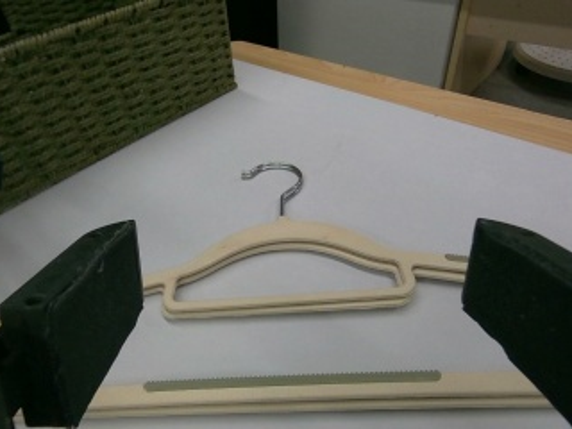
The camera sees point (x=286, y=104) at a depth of 43.1 centimeters.
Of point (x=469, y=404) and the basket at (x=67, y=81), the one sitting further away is the basket at (x=67, y=81).
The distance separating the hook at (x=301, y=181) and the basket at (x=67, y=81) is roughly 21.8 centimeters.
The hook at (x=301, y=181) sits 32.4 centimeters from the camera.
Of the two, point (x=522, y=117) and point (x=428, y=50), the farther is point (x=428, y=50).
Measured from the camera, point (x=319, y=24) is 150.9 centimeters away.
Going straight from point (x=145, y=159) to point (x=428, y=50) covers 129.2 centimeters.
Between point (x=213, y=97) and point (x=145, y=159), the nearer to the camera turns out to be point (x=145, y=159).
